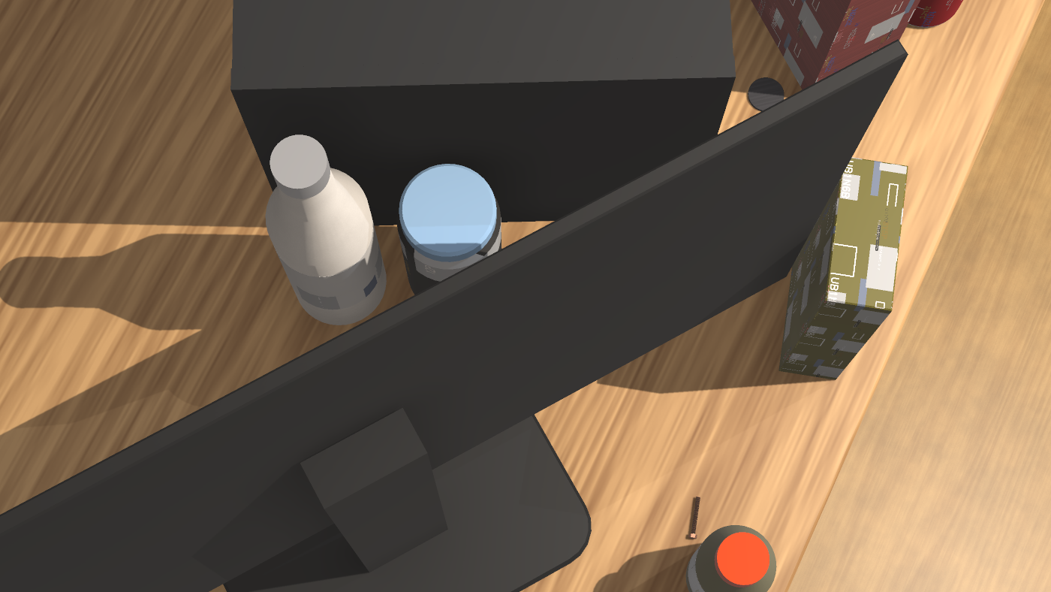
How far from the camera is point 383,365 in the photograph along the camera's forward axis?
0.75 meters

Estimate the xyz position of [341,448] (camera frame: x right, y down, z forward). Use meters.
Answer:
(-0.087, 0.072, 0.835)

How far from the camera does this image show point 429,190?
3.354ft

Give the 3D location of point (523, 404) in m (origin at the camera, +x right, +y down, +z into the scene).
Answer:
(-0.001, 0.062, 1.003)

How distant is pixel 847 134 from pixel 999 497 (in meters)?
1.31

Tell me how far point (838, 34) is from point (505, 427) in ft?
1.03

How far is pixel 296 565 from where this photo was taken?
1089 mm

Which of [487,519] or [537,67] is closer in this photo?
[537,67]

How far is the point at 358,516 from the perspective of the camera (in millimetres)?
892

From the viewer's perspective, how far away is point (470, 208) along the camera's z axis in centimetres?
102.0

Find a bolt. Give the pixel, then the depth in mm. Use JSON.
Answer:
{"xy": [694, 519], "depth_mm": 1105}

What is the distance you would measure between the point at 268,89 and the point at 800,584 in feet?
4.08

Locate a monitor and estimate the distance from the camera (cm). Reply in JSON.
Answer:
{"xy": [451, 391], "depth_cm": 87.3}

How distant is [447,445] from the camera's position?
3.258 feet

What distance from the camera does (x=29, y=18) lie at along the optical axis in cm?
119.4

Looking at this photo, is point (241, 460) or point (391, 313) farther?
point (241, 460)

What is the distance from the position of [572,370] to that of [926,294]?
1.19 m

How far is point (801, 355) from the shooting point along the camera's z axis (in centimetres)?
108.6

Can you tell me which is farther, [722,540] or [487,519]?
[487,519]
